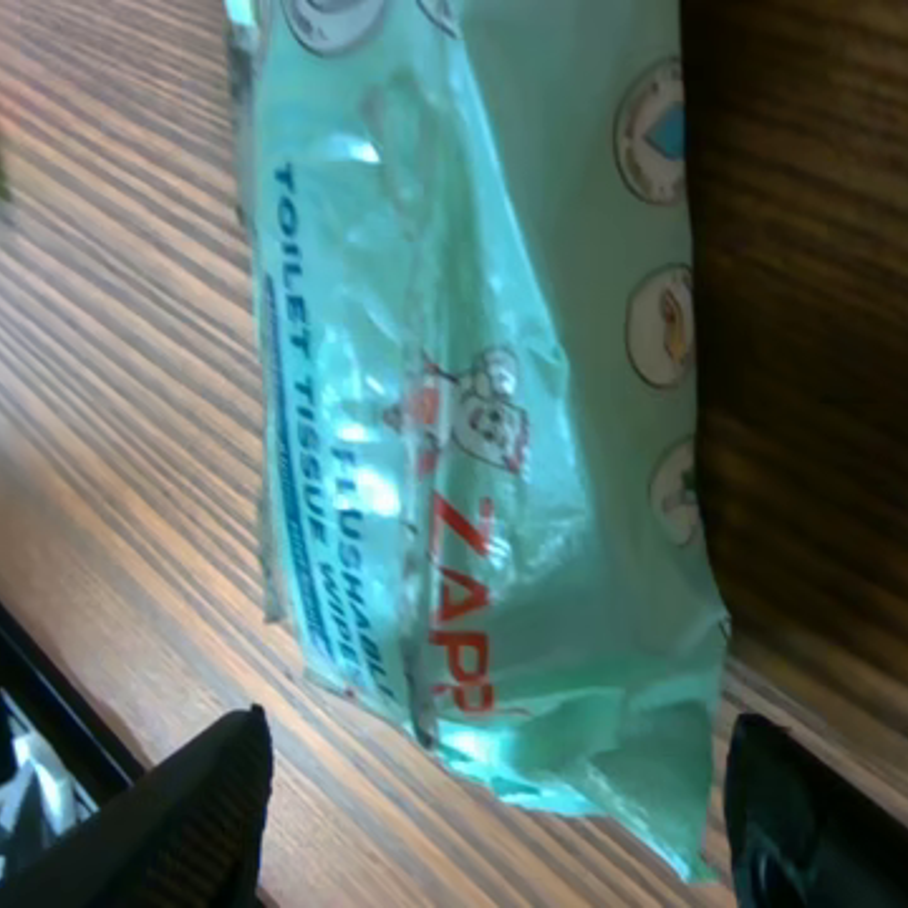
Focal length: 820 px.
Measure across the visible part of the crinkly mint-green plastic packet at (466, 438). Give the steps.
Real span ≈ 4.6 cm
Opposite edges: (269, 453), (694, 421)
Span in pixels = √((694 - 269)² + (453 - 421)²) = 426 px
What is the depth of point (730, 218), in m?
0.086
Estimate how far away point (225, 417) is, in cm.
16.7
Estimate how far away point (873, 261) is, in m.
0.079
